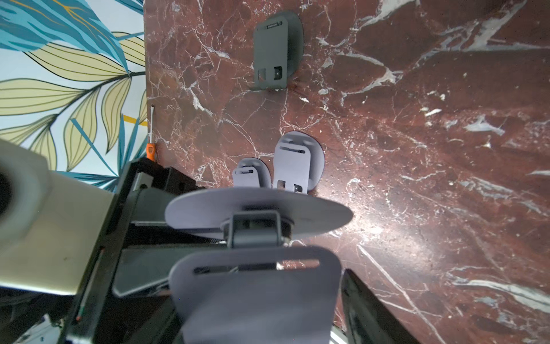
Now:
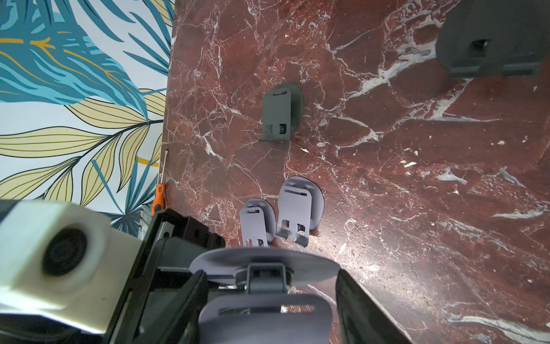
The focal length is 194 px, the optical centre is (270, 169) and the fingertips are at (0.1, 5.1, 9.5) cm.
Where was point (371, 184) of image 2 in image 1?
[381, 138]
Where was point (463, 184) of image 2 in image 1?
[499, 135]
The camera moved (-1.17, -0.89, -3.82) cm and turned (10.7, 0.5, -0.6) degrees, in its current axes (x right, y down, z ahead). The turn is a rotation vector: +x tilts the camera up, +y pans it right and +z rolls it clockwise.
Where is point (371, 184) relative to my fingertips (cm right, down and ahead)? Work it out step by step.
Match in image 1: (381, 138)
Lens distortion: small
Corrected for the turn = (381, 138) rotated by (-10.7, -0.5, 0.6) degrees = (378, 176)
Shift in y = 176 − 184 = -8 px, too small to triangulate
Depth ≈ 26.6 cm
Right of the camera ≈ 14.0 cm
Down from the camera ≈ 1.9 cm
Offset = (right, down, depth) − fingertips = (14.0, 1.9, 26.6) − (0.1, 5.1, 9.5) = (13.9, -3.2, 17.1) cm
Between the fingers? no
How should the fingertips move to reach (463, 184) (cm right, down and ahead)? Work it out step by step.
Match in image 1: (499, 135)
Lens distortion: small
Corrected for the turn = (499, 135) rotated by (-10.7, -0.5, 0.6) degrees = (492, 174)
Shift in x = 492 − 463 = 29 px
Pixels from centre = 492 − 270 = 222 px
Depth = (focal length × move right − pixels from centre × move ahead) ÷ shift = (194 × (-1.17) − 222 × (-3.82)) ÷ 29 = (-226.98 − (-848.04)) ÷ 29 = 621.06 ÷ 29 = 21.4 cm
Right of the camera ≈ 21.5 cm
Down from the camera ≈ 1.6 cm
Offset = (right, down, depth) − fingertips = (21.5, 1.6, 21.4) − (0.1, 5.1, 9.5) = (21.4, -3.5, 11.9) cm
Between the fingers? no
